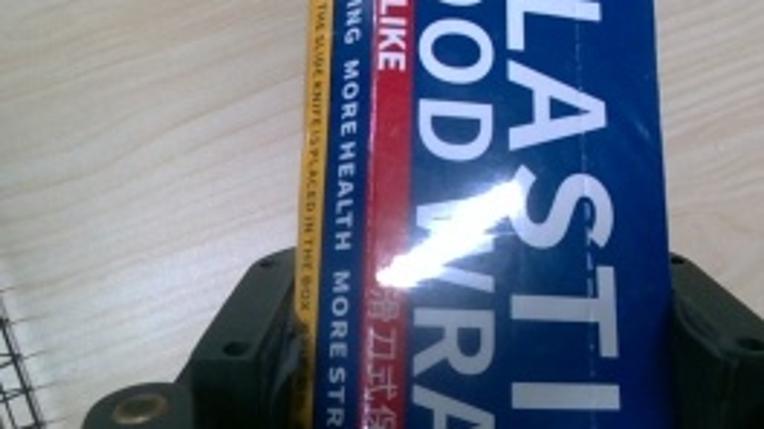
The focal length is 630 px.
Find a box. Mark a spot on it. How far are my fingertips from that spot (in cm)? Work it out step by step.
Where the fingertips would meet: pixel (459, 294), depth ~ 11.4 cm
Box: pixel (484, 410), depth ~ 7.8 cm
Forward = object depth - fingertip depth = 7.8 - 11.4 = -3.6 cm
Right of the fingertips ~ 0.0 cm
Down from the fingertips ~ 1.2 cm
Total distance = sqrt(forward**2 + right**2 + down**2) = sqrt((-3.6)**2 + 0.0**2 + 1.2**2) = 3.8 cm
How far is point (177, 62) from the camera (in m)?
0.247
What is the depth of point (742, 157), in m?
0.264
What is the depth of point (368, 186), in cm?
8.4
